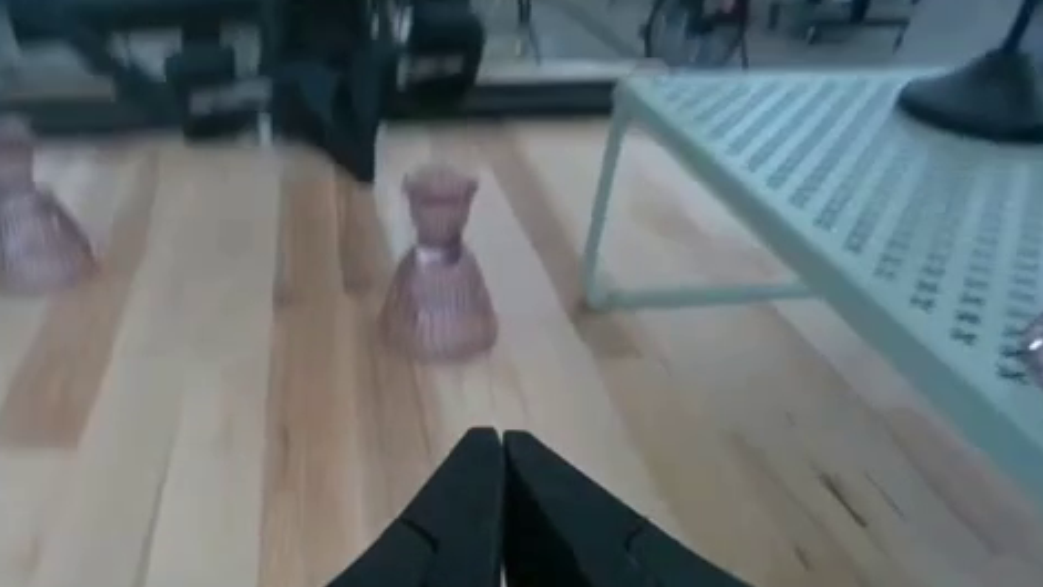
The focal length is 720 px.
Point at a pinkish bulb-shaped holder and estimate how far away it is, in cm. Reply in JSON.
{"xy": [439, 313], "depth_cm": 38.9}
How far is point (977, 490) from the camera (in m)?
0.324
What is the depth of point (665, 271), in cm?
47.4
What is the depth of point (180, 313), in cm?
42.7
